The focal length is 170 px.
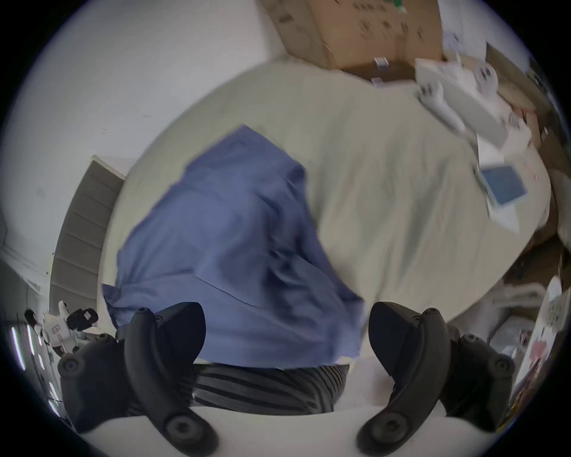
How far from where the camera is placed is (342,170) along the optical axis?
0.743 feet

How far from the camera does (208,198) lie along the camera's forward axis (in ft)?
0.993

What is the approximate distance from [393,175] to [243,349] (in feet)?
1.024

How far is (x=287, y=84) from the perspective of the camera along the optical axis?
391mm

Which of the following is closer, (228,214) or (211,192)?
(228,214)

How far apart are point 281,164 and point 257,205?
0.261ft

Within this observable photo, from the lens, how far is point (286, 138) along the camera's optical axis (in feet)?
0.951

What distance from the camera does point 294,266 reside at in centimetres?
20.4

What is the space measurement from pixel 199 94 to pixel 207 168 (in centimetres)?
85.3

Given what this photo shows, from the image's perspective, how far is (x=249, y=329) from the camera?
0.622ft

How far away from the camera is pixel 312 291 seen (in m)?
0.185

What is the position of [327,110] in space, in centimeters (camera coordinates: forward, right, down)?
(28.5, 8.7, -24.3)

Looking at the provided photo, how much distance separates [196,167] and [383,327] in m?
0.449

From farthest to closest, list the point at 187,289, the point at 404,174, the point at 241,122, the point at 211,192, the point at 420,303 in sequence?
1. the point at 241,122
2. the point at 211,192
3. the point at 187,289
4. the point at 404,174
5. the point at 420,303

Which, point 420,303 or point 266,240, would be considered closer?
point 420,303

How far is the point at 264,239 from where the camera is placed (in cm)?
23.0

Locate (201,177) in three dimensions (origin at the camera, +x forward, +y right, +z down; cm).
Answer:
(33.9, -18.9, -11.5)

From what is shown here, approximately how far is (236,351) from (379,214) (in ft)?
0.856

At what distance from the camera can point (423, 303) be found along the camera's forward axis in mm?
136

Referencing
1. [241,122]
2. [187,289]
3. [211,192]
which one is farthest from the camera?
[241,122]

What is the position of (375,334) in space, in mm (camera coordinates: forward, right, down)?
(77, 52, 62)

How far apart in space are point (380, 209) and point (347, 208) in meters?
0.043

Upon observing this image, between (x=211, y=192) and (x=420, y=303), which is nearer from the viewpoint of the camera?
(x=420, y=303)
